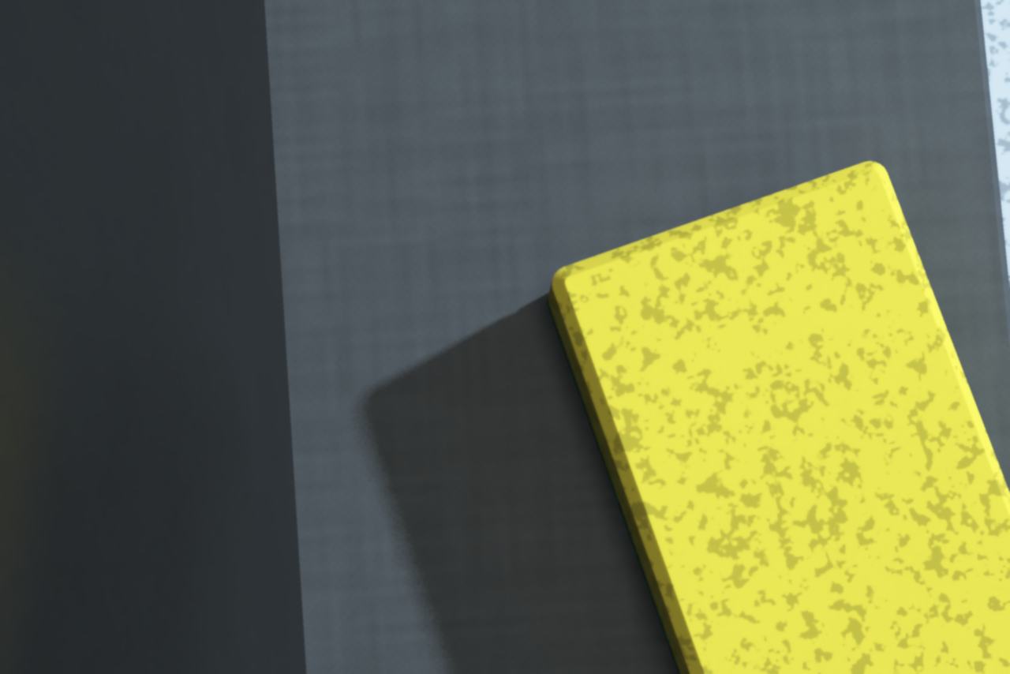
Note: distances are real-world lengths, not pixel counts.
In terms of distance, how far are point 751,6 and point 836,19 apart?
0.053 ft

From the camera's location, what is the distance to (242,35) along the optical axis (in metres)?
0.212

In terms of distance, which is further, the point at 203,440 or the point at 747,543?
the point at 747,543

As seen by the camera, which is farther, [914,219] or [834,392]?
[914,219]

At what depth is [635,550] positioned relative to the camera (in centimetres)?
22.3

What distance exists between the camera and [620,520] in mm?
229

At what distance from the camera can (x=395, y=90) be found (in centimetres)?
23.5

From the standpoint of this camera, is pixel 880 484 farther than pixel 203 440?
Yes

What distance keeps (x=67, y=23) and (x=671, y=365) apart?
0.111 m

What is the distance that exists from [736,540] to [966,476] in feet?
0.125

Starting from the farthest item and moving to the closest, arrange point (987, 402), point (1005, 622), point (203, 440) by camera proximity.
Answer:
point (987, 402), point (1005, 622), point (203, 440)

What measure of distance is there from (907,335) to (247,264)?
0.349ft

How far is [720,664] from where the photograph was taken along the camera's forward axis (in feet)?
0.647

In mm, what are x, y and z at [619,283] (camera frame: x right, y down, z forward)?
(19, -9, 202)

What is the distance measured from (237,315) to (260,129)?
4.7cm

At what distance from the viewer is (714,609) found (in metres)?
0.198

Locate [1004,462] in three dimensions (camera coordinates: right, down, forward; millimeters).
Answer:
(91, 23, 230)

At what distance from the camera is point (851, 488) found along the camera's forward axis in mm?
199

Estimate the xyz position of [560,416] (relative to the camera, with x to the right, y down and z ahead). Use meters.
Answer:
(0.010, 0.015, 0.230)

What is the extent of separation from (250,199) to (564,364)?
0.064 m

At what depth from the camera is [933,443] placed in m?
0.200

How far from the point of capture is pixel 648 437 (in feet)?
0.657

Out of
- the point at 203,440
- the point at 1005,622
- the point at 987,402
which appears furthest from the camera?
the point at 987,402
